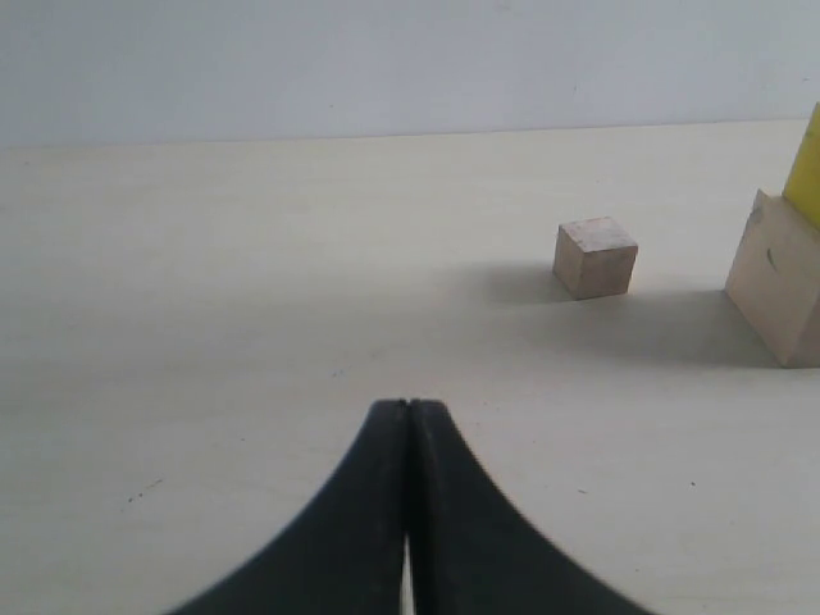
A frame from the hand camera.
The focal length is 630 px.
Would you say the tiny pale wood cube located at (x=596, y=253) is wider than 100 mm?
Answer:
no
